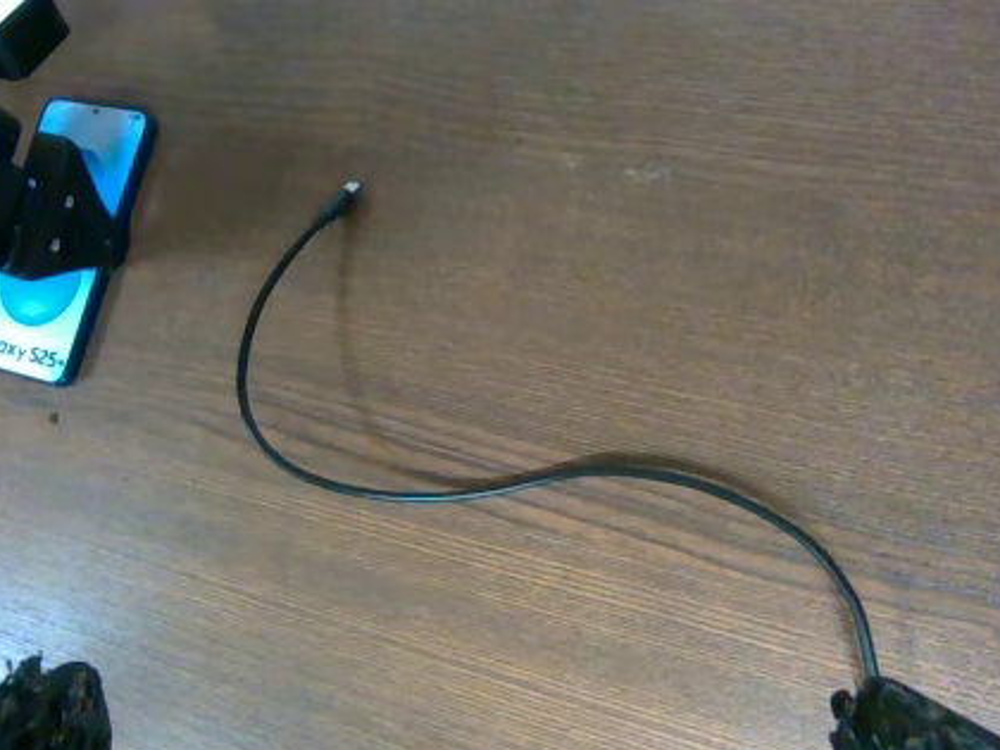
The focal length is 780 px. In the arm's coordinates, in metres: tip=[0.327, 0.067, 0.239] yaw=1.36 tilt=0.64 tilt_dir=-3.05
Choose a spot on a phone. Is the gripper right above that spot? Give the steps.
Phone: at (39, 313)
Spot straight below the gripper: (612, 608)
Gap right in the image: about -0.304 m
Gap up in the image: about 0.150 m
Image right, in the arm's axes = (cos(yaw), sin(yaw)) = (cos(1.36), sin(1.36)) = (0.209, 0.978)
Image up, in the arm's axes = (-sin(yaw), cos(yaw)) = (-0.978, 0.209)
Move = gap right * image right + gap up * image up = -0.304 * (0.209, 0.978) + 0.150 * (-0.978, 0.209) = (-0.210, -0.266) m
Goal = tip + move = (0.327, 0.067) + (-0.210, -0.266) = (0.117, -0.199) m
Distance to move = sqrt((-0.210)^2 + (-0.266)^2) = 0.339 m
Lined up (within 0.02 m)? 0.339 >= 0.02, so no
